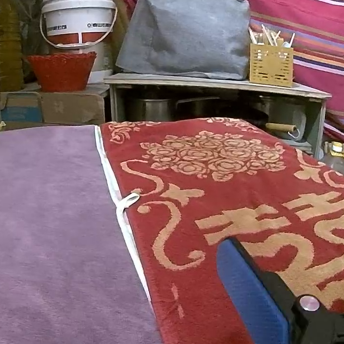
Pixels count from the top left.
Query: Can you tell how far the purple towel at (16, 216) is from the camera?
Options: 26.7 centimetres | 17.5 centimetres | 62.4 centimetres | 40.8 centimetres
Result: 26.7 centimetres
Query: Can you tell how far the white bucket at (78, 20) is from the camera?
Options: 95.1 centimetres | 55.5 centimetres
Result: 95.1 centimetres
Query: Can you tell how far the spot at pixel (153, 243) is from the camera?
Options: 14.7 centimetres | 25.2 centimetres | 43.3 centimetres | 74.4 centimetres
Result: 25.2 centimetres
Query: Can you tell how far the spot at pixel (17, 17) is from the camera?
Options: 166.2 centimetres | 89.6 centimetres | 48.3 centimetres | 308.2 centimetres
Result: 89.6 centimetres
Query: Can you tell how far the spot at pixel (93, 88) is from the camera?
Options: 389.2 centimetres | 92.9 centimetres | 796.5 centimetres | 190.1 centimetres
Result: 92.9 centimetres
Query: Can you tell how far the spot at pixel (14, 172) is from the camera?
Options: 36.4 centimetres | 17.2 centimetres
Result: 36.4 centimetres
